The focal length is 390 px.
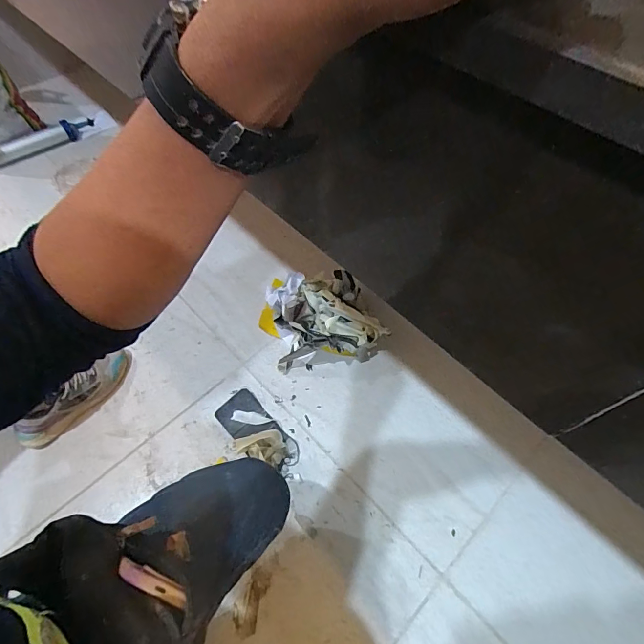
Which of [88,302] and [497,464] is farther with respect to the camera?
[497,464]

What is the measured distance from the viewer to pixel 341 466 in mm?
835

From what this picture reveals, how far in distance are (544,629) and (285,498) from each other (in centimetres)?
52.8

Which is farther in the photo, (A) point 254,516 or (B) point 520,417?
(B) point 520,417

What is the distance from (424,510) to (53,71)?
74.20 inches

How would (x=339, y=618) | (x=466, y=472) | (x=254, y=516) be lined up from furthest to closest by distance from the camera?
(x=466, y=472)
(x=339, y=618)
(x=254, y=516)

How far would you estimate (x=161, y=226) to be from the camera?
0.20 m

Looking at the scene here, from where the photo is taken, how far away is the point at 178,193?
0.19m

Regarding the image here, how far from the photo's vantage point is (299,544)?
0.76m

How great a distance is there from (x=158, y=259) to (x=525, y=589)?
0.87m

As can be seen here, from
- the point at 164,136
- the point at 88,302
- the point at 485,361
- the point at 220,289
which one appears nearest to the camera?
the point at 164,136

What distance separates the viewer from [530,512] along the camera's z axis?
78.7 cm

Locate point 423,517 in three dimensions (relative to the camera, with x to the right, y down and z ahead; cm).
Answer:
(20.6, 39.7, 78.7)

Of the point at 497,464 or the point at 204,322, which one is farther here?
the point at 204,322

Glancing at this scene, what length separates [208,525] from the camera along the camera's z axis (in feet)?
1.74

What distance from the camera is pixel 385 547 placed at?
76.1 centimetres

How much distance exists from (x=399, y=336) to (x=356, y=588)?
546 millimetres

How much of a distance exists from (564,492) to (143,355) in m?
1.00

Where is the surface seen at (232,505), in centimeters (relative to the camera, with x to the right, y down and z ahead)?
(-12.8, 26.3, 55.6)

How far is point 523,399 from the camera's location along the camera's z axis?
260mm

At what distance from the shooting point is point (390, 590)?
0.72 m

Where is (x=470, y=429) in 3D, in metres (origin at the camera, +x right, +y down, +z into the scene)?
(0.339, 0.245, 0.888)

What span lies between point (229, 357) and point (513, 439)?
697 millimetres
